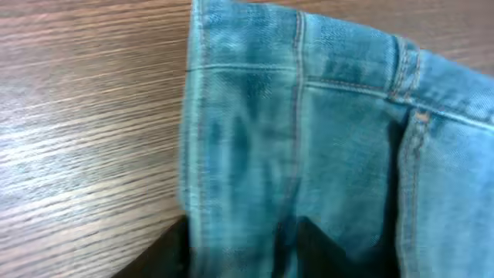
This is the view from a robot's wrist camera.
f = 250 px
Estimate the sideways and vertical offset of the jeans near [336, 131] from the gripper's line of sight. Report lengths in inches. Answer: Right 1.5 inches, up 1.1 inches
Let me know the depth of the jeans. Report lengths in inches. Answer: 4.2 inches
